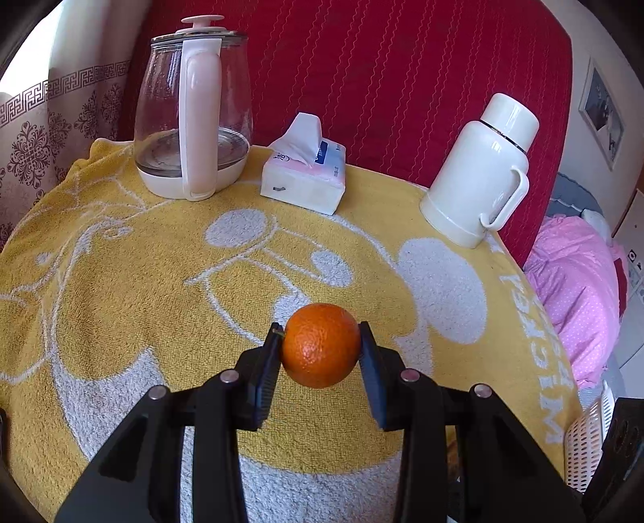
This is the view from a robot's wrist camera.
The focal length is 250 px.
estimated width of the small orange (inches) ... 1.3
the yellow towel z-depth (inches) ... 5.7
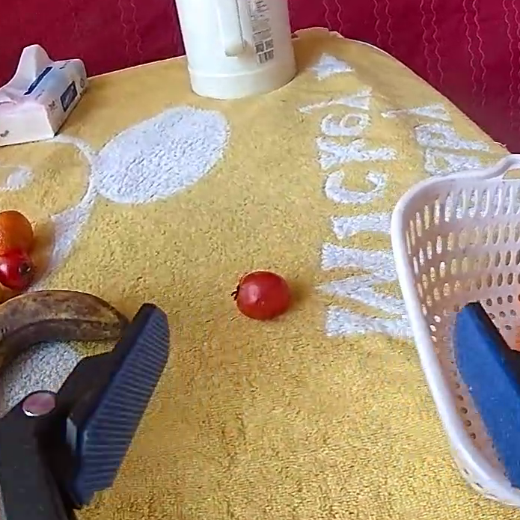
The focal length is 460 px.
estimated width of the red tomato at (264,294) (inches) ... 1.2
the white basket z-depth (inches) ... 8.7
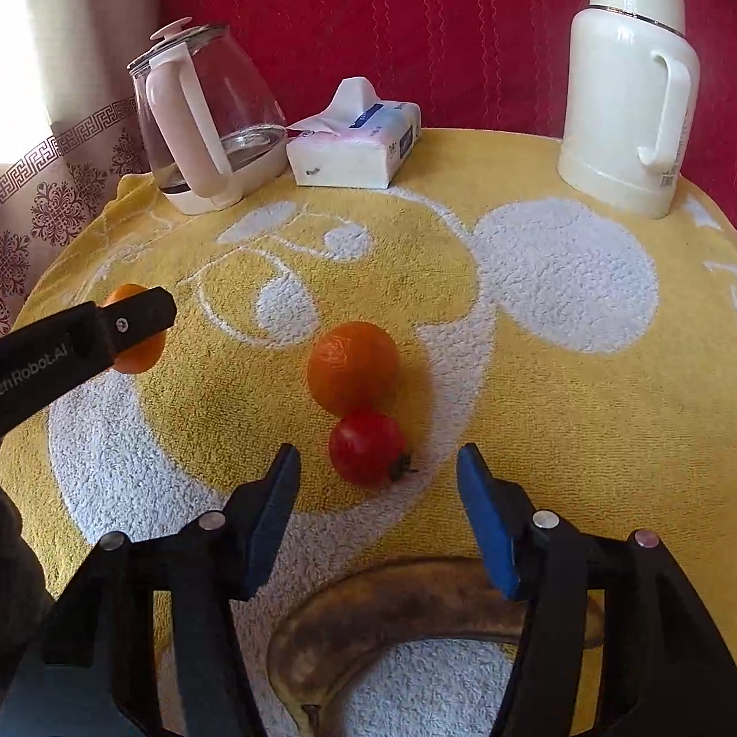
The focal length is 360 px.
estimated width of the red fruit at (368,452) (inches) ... 1.1
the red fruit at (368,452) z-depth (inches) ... 4.8
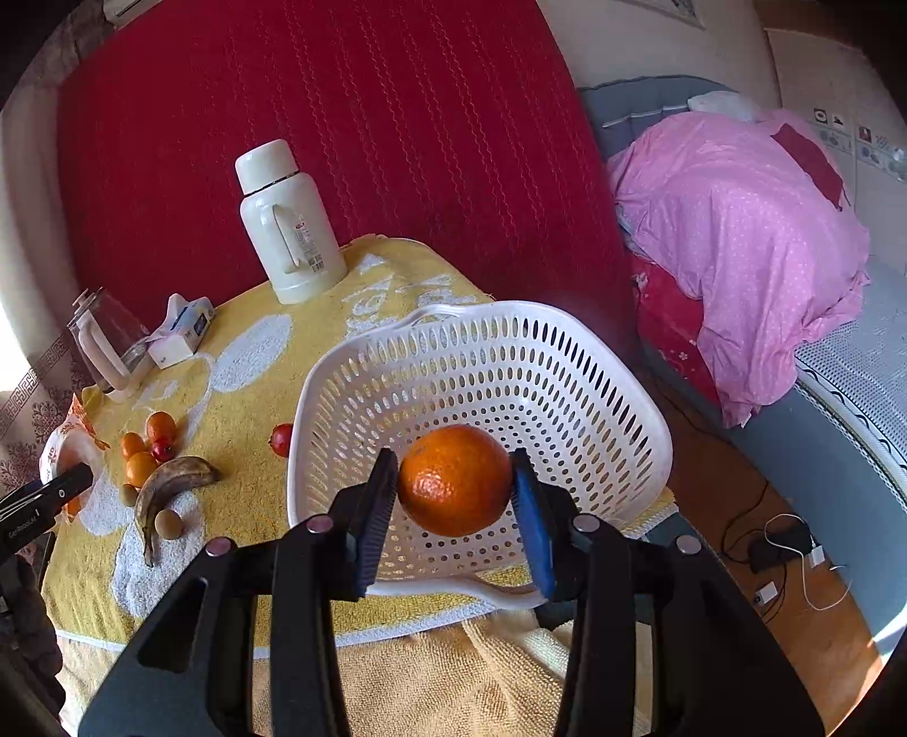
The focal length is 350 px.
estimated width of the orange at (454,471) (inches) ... 1.4
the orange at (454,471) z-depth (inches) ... 4.0
